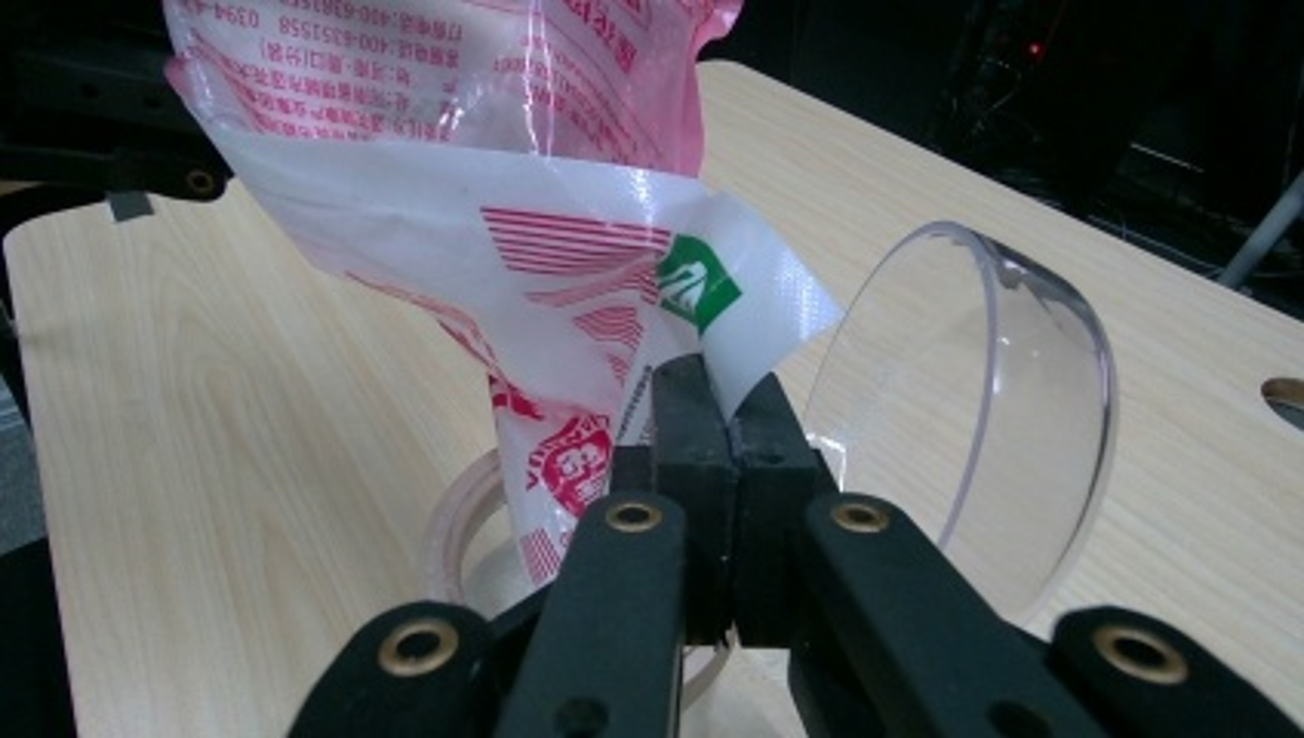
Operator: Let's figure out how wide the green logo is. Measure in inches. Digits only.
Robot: 0.4
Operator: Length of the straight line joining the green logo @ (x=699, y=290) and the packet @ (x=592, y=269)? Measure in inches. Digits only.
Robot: 0.8
